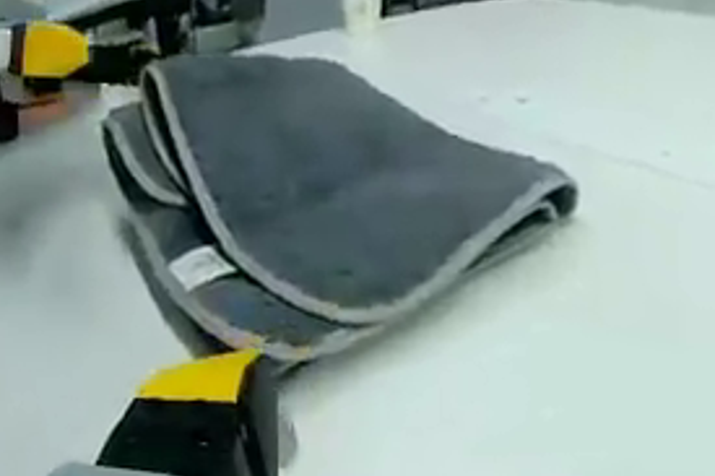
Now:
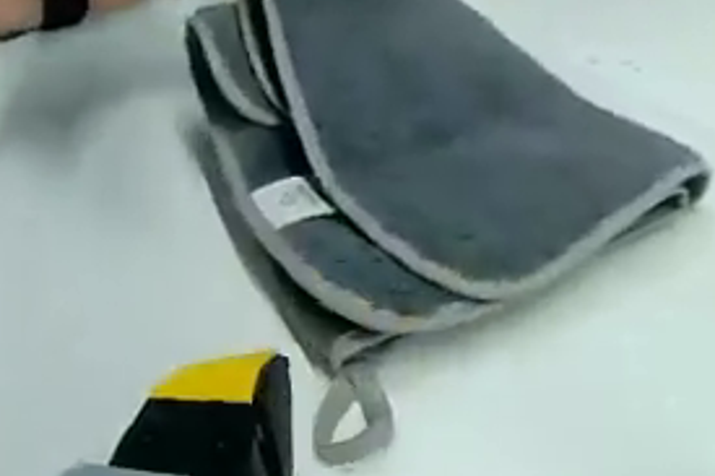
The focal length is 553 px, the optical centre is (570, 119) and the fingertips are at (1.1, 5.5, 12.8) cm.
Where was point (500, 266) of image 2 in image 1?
[375, 294]
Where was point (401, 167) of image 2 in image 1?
[291, 222]
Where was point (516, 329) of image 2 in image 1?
[399, 348]
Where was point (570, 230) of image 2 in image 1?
[438, 254]
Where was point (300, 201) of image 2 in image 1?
[209, 266]
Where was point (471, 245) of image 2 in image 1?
[351, 280]
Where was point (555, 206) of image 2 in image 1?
[427, 236]
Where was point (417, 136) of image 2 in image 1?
[303, 193]
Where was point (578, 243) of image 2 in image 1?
[445, 264]
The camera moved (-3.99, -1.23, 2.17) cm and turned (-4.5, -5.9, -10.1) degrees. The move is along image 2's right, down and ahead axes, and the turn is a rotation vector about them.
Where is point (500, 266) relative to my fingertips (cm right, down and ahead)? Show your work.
In image 1: (375, 294)
Lens distortion: too large to triangulate
Estimated depth ≈ 19.0 cm
Right of the camera ≈ -2.5 cm
Down from the camera ≈ 5.2 cm
From the fingertips = (right, down, depth) - fingertips = (-2.5, 5.2, 19.0) - (1.1, 5.5, 12.8) = (-3.6, -0.3, 6.2) cm
Between the fingers? no
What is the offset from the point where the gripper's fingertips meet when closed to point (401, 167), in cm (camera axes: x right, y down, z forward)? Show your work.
In image 1: (291, 222)
Lens distortion: too large to triangulate
Estimated depth ≈ 23.2 cm
Right of the camera ≈ -7.3 cm
Down from the camera ≈ 2.1 cm
From the fingertips = (right, down, depth) - fingertips = (-7.3, 2.1, 23.2) - (1.1, 5.5, 12.8) = (-8.4, -3.4, 10.4) cm
Between the fingers? no
